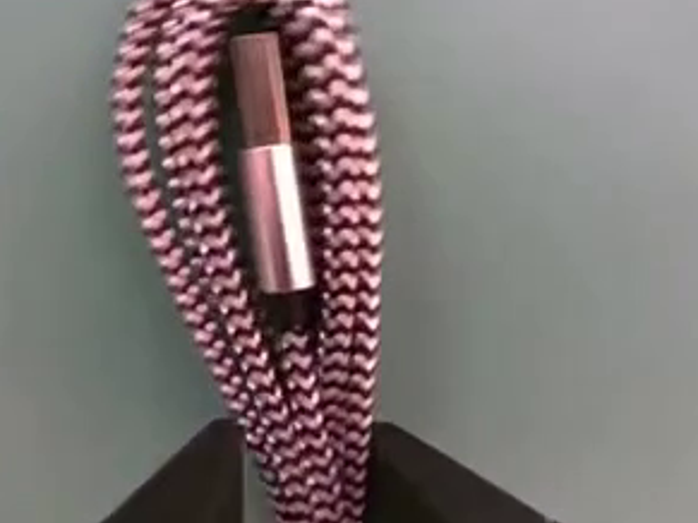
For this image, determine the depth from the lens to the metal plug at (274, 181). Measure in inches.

3.7 in

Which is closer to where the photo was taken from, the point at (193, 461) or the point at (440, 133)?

the point at (193, 461)

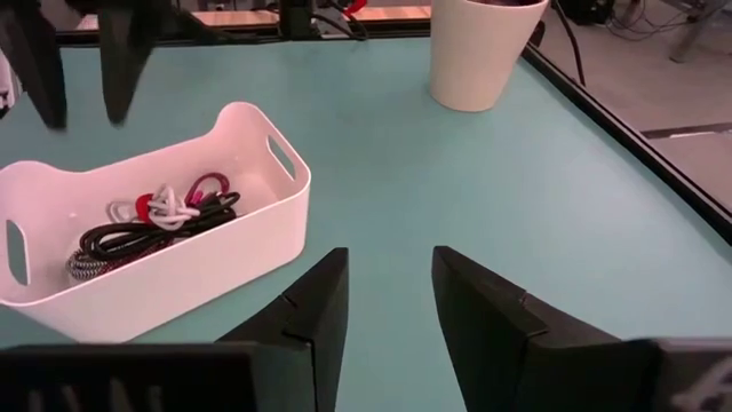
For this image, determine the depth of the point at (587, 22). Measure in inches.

113.9 in

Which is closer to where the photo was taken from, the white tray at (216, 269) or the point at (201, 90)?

the white tray at (216, 269)

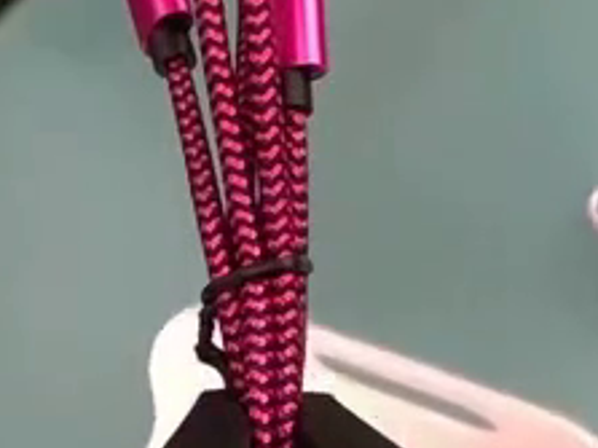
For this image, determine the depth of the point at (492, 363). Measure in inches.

12.1 in

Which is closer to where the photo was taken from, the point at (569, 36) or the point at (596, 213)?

the point at (596, 213)

